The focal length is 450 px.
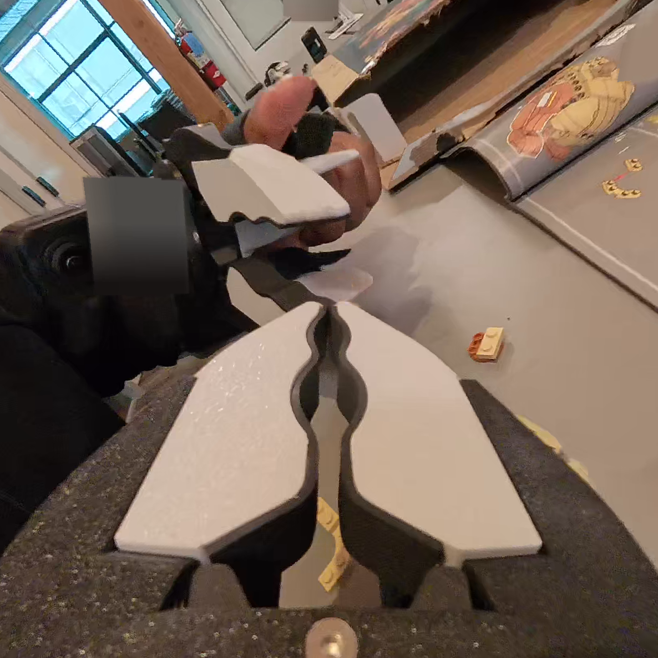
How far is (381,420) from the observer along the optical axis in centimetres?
8.5

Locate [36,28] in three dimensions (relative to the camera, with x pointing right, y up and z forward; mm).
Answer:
(-2679, 2754, 4197)

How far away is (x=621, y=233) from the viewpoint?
20.5 centimetres

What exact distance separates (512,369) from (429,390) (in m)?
0.12

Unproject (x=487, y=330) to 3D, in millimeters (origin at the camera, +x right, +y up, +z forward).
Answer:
(75, -1, 209)

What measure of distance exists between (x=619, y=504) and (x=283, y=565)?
0.389 feet

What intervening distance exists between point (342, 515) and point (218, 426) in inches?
1.09

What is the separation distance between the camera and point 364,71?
1.314 feet

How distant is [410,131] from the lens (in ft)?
1.50

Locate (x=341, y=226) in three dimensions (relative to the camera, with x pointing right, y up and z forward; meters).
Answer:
(0.007, 0.054, 0.240)

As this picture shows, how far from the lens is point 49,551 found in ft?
0.20

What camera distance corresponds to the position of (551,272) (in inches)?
8.65

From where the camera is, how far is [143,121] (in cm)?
210.0

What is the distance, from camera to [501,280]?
23.8cm

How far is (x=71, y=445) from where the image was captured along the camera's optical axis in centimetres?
30.5
